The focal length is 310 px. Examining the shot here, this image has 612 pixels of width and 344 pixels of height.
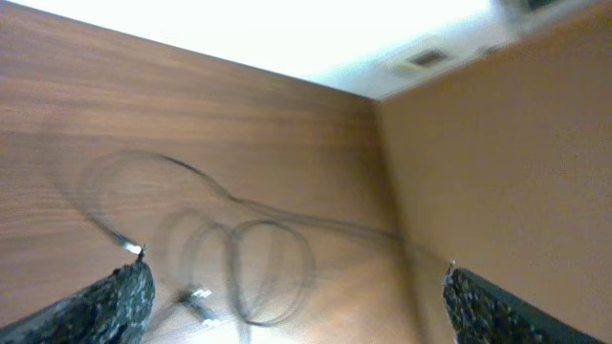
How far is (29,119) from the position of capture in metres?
0.323

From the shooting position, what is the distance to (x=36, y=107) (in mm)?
331

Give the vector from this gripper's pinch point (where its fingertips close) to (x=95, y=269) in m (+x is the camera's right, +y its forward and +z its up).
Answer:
(-0.232, 0.243, -0.073)

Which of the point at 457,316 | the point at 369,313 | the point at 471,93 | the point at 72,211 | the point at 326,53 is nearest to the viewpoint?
the point at 457,316

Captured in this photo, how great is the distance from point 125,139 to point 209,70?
187 millimetres

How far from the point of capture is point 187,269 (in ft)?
1.351

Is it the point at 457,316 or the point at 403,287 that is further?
the point at 403,287

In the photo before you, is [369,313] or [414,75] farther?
[414,75]

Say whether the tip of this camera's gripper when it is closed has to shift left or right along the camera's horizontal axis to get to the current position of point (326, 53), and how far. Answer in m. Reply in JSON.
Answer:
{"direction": "right", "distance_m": 0.038}

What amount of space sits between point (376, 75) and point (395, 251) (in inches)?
17.72

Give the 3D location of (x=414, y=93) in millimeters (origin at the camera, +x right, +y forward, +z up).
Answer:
(297, 856, 219)

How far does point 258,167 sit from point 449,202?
0.529 m

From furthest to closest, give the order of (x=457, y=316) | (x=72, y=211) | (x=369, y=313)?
1. (x=369, y=313)
2. (x=72, y=211)
3. (x=457, y=316)

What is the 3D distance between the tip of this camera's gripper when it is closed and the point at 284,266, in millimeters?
457

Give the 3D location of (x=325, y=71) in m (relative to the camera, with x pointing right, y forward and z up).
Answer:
(0.040, 0.667, 0.218)

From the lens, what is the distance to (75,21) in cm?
37.6

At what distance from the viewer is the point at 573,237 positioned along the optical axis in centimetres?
63.2

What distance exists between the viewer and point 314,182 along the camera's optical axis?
2.094 feet

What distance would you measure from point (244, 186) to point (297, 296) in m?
0.214

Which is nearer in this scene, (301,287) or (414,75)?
(301,287)

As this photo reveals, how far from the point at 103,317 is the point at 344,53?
2.004 ft

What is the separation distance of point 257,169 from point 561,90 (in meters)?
0.652

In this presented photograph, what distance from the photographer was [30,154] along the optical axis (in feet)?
1.044

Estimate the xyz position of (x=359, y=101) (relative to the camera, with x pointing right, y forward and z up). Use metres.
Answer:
(0.142, 0.849, 0.193)

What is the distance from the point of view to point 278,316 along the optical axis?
50.2 cm

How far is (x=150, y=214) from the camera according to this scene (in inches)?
15.45

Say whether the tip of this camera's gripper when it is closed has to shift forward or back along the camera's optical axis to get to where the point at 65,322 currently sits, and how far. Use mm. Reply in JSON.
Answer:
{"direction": "back", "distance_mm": 35}
